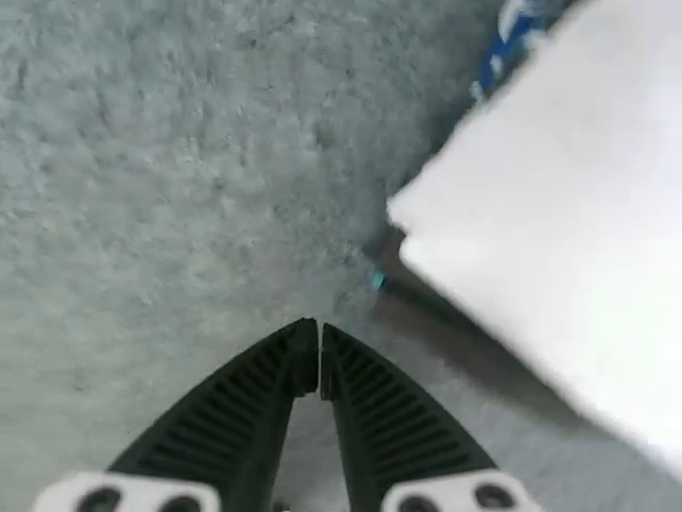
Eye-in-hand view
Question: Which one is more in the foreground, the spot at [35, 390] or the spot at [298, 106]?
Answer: the spot at [298, 106]

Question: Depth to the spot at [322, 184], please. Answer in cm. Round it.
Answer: roughly 23 centimetres

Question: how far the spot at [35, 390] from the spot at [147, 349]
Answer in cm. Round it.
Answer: roughly 7 centimetres

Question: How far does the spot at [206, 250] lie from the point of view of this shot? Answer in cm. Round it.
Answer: roughly 23 centimetres

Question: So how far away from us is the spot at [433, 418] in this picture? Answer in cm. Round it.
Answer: roughly 9 centimetres

